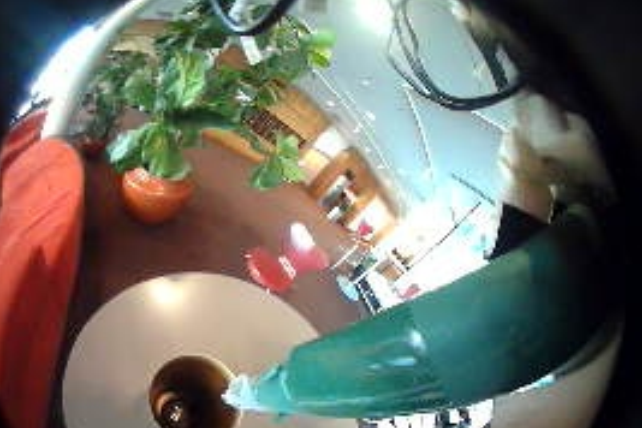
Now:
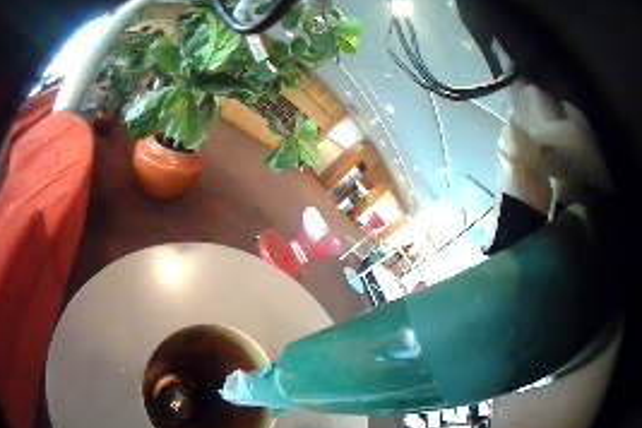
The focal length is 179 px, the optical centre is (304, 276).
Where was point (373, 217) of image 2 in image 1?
[363, 223]
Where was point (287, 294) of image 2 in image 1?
[273, 314]
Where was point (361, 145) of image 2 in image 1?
[347, 153]
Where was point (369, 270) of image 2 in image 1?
[362, 277]
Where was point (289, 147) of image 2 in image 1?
[272, 166]
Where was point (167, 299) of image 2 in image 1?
[163, 329]
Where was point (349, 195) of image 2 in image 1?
[338, 204]
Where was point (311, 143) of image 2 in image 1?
[293, 159]
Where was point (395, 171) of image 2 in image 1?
[381, 176]
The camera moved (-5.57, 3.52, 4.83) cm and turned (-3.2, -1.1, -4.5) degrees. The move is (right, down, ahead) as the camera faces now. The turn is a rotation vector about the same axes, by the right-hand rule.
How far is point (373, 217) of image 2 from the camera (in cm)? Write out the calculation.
Match in image 1: (363, 223)
Lens distortion: small
Without the rotation = (363, 223) rotated by (3.2, 1.1, 4.5) degrees = (372, 217)
Shift in x = 372 - 373 = -1 px, too small to triangulate
Estimated depth: about 332.2 cm
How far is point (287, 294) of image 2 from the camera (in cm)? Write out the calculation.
Match in image 1: (273, 314)
Lens distortion: small
Without the rotation = (273, 314) rotated by (3.2, 1.1, 4.5) degrees = (274, 301)
Shift in x = 274 - 287 = -13 px
Pixels from centre = 274 - 304 = -30 px
Depth = (focal length * move right - pixels from centre * move ahead) / shift = (179 * (-5.57) - (-30) * 4.83) / (-13) = (-997.03 - (-144.9)) / (-13) = -852.13 / (-13) = 65.5 cm
